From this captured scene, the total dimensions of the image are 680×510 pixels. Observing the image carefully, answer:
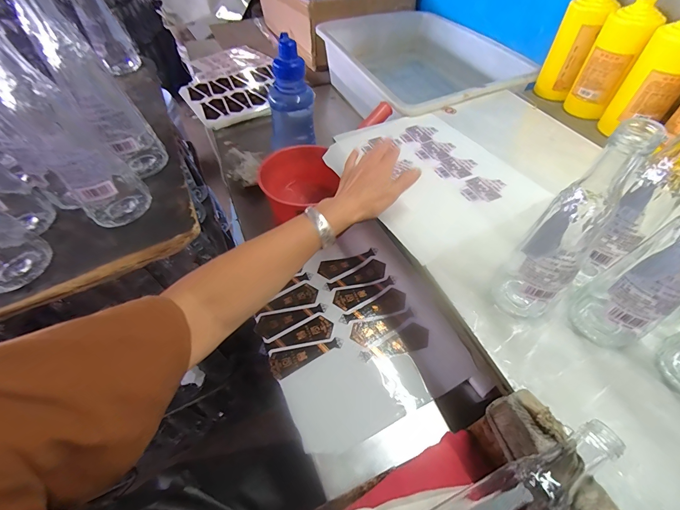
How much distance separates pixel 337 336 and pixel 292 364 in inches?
2.92

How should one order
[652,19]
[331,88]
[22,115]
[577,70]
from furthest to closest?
1. [331,88]
2. [577,70]
3. [652,19]
4. [22,115]

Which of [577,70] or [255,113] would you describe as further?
[255,113]

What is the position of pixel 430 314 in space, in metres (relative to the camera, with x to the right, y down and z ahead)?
(0.135, 0.088, 0.486)

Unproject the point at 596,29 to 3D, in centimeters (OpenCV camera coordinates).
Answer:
(46.1, -40.6, 58.3)

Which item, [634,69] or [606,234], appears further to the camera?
[634,69]

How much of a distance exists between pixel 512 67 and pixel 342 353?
806 millimetres

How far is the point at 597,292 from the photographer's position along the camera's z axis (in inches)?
14.07

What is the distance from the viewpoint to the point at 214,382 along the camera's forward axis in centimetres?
70.0

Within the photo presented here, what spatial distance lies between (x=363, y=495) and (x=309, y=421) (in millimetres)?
105

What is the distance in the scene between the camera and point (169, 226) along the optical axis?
1.234 ft

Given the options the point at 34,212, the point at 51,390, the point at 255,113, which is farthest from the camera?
the point at 255,113

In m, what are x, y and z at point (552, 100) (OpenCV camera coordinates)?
(0.445, -0.324, 0.679)

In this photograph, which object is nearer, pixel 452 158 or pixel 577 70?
pixel 452 158

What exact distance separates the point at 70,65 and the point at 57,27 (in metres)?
0.058

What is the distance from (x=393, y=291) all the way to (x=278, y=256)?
225mm

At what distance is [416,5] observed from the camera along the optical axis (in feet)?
3.503

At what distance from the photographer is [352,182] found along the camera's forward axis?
16.99 inches

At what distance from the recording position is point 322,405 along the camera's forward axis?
0.421 meters

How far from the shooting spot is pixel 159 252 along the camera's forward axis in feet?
1.176

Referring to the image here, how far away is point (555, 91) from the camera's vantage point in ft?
2.201

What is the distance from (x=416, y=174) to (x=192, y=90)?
2.774 feet

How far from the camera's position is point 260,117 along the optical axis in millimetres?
861
